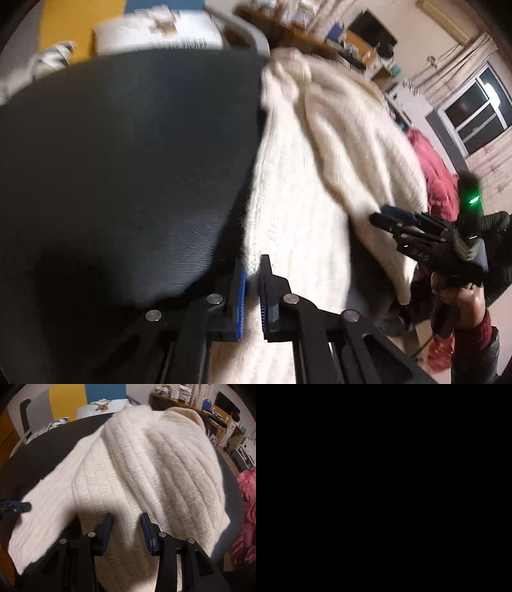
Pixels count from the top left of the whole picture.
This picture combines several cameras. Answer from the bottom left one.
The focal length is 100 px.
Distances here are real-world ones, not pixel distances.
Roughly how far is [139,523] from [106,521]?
39 mm

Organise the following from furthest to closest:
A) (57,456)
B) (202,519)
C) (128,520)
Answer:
(57,456) → (128,520) → (202,519)

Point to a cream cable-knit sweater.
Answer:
(143, 460)

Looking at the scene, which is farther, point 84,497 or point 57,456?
point 57,456

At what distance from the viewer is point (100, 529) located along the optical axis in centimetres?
8.6

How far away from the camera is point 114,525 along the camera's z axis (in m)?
0.112

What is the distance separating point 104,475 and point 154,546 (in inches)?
4.25

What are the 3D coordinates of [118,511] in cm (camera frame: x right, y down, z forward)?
(-1.0, 2.4, 11.6)

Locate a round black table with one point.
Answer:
(40, 455)

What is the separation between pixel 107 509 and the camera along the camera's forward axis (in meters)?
0.120

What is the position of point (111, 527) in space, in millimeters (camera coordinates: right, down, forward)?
(-17, 41, 106)

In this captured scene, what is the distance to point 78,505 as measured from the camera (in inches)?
5.14

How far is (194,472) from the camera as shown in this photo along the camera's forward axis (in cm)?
8.9

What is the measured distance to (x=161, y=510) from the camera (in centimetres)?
10.9

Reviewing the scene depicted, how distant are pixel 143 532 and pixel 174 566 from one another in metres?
0.057

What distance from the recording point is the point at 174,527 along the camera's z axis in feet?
0.325

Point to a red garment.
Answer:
(246,495)

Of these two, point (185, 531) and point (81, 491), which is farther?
point (81, 491)

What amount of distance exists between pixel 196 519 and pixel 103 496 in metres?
0.113

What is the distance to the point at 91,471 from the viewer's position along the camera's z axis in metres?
0.138

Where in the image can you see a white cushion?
(99, 405)

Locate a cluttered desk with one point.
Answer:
[183,398]
